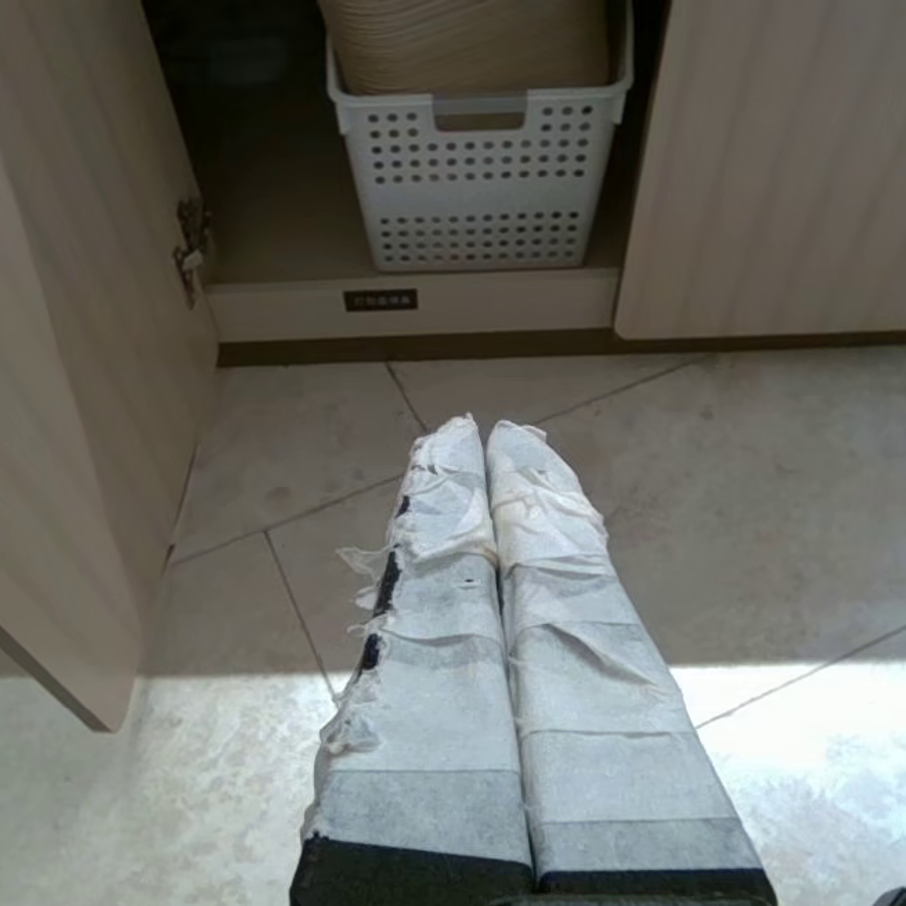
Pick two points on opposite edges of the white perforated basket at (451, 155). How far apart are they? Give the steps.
Actual size ≈ 22.9 cm
Opposite edges: (352, 165), (611, 140)
Size in the image = sqrt((611 - 352)^2 + (165 - 140)^2) = 260 px
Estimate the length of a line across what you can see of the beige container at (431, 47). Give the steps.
Actual size ≈ 24.1 cm
Opposite edges: (334, 47), (609, 47)
Size in the image = 609 - 334 = 275 px
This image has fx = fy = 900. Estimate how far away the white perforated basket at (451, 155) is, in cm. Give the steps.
Distance = focal length * actual size / size in the image = 900 * 22.9 / 260 = 79.3 cm
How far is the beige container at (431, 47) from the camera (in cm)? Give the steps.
Distance = focal length * actual size / size in the image = 900 * 24.1 / 275 = 78.9 cm
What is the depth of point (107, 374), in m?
0.657
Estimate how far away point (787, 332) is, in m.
0.874
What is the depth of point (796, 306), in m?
0.841
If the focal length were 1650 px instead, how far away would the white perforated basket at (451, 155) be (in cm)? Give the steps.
Distance = focal length * actual size / size in the image = 1650 * 22.9 / 260 = 145.3 cm
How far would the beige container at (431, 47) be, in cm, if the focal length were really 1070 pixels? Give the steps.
Distance = focal length * actual size / size in the image = 1070 * 24.1 / 275 = 93.8 cm
